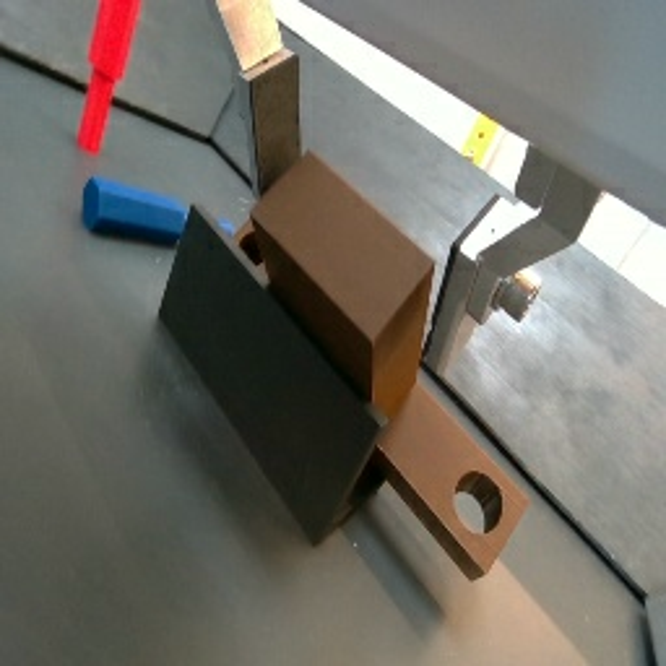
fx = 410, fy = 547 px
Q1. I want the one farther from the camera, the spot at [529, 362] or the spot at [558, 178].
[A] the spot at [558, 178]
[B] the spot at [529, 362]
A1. B

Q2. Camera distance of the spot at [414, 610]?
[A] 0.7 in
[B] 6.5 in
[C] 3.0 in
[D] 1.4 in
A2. B

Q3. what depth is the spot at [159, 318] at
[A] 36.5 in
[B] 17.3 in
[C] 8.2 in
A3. C

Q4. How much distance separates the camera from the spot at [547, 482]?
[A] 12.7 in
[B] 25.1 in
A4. A

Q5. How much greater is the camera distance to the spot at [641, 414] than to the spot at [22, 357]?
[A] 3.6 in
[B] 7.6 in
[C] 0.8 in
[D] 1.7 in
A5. B

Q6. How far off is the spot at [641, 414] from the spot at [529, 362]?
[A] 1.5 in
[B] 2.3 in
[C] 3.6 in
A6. C

